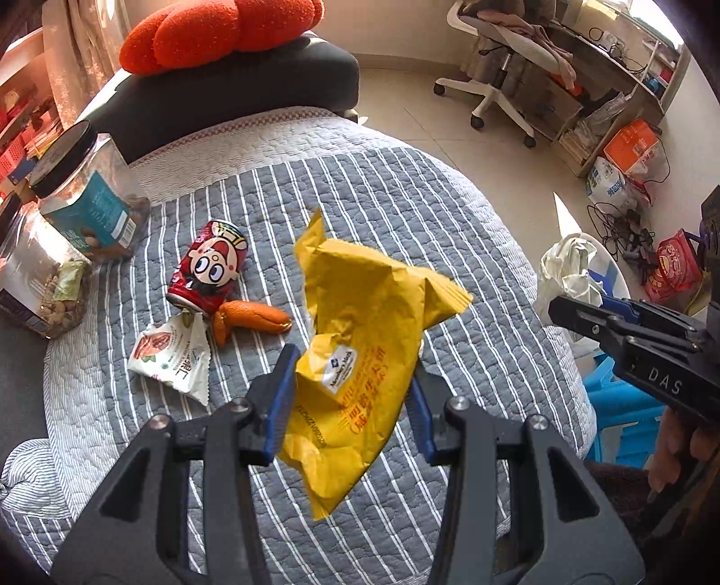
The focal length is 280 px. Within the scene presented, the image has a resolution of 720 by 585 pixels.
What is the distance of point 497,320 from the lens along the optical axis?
0.271 meters

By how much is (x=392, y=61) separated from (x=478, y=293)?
155.1 centimetres

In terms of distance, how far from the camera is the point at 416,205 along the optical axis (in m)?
0.327

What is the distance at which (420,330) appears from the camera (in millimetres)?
92

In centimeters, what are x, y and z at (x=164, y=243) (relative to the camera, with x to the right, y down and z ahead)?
(-20.8, -4.5, 26.3)

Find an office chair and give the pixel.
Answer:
[509,54]

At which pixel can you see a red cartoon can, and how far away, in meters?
(209, 270), 0.213 meters

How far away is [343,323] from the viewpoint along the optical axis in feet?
0.377

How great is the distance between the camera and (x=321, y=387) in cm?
10.5

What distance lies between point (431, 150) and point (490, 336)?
0.793 m

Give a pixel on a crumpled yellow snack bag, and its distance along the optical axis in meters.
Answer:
(364, 360), 0.105 meters

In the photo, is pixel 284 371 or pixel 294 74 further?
pixel 294 74

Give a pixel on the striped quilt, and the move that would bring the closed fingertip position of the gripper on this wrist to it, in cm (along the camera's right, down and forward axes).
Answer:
[405,215], offset (7.0, -11.5, 19.0)

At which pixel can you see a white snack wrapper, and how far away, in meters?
[173, 356], 0.212 meters

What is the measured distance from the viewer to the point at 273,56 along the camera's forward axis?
32.1 cm

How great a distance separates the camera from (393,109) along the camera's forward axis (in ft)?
3.150

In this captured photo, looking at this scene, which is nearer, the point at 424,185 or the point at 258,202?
the point at 258,202

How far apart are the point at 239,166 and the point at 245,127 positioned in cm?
11.0

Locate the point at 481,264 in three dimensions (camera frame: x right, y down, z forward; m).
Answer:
(0.157, -0.021, 0.298)

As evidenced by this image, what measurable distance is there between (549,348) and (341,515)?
28.2 cm

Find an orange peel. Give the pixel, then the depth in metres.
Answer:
(252,317), 0.227 metres

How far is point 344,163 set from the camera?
0.339m
